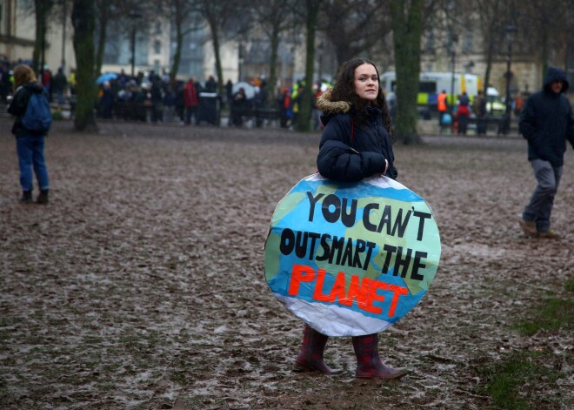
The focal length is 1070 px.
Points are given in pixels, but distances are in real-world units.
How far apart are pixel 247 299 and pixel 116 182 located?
30.8 ft

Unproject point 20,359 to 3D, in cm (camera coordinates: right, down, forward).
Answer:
(-147, 85, 591)

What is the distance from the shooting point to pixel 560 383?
18.2ft

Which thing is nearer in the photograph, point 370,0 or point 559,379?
point 559,379

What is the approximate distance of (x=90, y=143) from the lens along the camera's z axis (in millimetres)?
26406

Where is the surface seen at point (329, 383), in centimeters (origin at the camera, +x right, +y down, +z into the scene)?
(22, 92, 552)

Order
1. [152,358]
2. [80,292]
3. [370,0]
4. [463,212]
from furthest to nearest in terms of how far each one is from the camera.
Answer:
[370,0] → [463,212] → [80,292] → [152,358]

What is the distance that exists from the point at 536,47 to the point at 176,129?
1691cm

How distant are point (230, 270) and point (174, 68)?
47734 mm

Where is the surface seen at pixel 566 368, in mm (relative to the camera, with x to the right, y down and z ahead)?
(1531, 895, 5883)

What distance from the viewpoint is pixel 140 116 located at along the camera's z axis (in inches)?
1688

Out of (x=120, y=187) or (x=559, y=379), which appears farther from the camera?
(x=120, y=187)

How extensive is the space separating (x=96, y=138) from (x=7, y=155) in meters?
6.97

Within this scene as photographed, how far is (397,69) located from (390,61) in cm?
3127

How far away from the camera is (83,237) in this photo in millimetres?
10875

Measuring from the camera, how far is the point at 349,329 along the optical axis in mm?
5398

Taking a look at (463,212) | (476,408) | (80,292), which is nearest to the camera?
(476,408)

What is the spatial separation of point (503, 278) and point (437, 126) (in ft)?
123

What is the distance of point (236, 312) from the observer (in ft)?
24.3

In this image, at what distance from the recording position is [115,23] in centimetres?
6303

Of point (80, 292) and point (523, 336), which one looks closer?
point (523, 336)

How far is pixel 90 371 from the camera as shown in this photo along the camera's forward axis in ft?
18.7

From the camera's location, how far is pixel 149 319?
707 centimetres
